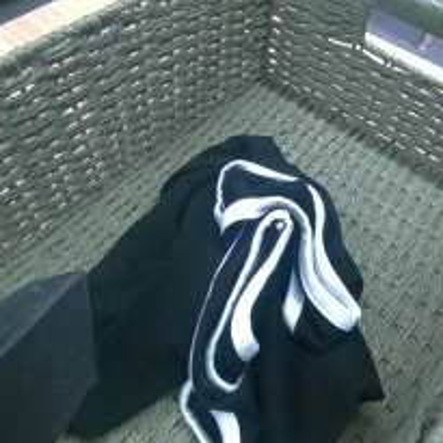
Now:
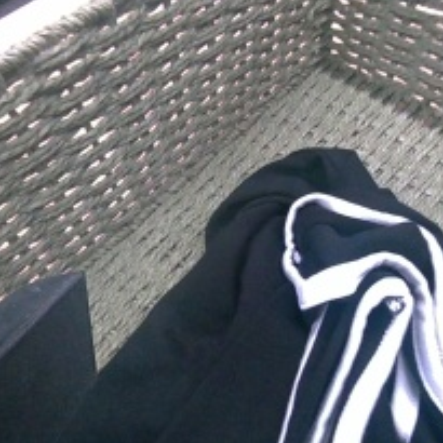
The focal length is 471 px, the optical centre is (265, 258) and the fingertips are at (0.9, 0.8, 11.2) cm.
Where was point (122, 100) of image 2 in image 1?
[101, 90]
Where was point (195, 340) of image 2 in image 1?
[145, 262]
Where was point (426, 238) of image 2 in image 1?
[312, 192]
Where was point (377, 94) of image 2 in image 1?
[302, 104]
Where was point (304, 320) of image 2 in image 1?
[224, 244]
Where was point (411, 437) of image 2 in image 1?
[295, 326]
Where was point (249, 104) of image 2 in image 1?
[200, 106]
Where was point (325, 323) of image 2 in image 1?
[237, 243]
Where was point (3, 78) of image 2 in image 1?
[20, 64]
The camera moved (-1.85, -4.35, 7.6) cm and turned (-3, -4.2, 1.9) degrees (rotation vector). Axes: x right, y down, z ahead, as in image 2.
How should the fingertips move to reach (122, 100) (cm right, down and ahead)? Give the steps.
In image 1: (101, 90)
Lens distortion: small
Corrected for the turn = (101, 90) rotated by (3, 4.2, -1.9) degrees = (130, 71)
Shift in y = 71 − 100 = -29 px
Pixels from centre = 71 − 258 = -187 px
Depth = (focal length × move down − pixels from centre × move ahead) / shift = (471 × (-4.35) − (-187) × 7.6) / (-29) = (-2048.85 − (-1421.2)) / (-29) = -627.65 / (-29) = 21.6 cm
Right of the camera = (x − centre x) × depth / focal length = (122 − 265) × 21.6 / 471 = -6.6 cm
Down from the camera = (y − centre y) × depth / focal length = (100 − 258) × 21.6 / 471 = -7.2 cm
From the fingertips = (right, down, depth) − fingertips = (-6.6, -7.2, 21.6) − (0.9, 0.8, 11.2) = (-7.5, -8.0, 10.4) cm
Is that point where the fingertips would close? no
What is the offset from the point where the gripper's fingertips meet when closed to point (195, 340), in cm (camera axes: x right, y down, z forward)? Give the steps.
In image 1: (145, 262)
Lens distortion: small
Corrected for the turn = (145, 262) rotated by (3, 4.2, -1.9) degrees = (181, 241)
Shift in y = 241 − 340 = -99 px
Pixels from centre = 241 − 258 = -17 px
Depth = (focal length × move down − pixels from centre × move ahead) / shift = (471 × (-4.35) − (-17) × 7.6) / (-99) = (-2048.85 − (-129.2)) / (-99) = -1919.65 / (-99) = 19.4 cm
Right of the camera = (x − centre x) × depth / focal length = (195 − 265) × 19.4 / 471 = -2.9 cm
Down from the camera = (y − centre y) × depth / focal length = (340 − 258) × 19.4 / 471 = 3.4 cm
From the fingertips = (right, down, depth) − fingertips = (-2.9, 3.4, 19.4) − (0.9, 0.8, 11.2) = (-3.8, 2.6, 8.2) cm
Is that point where the fingertips would close? no
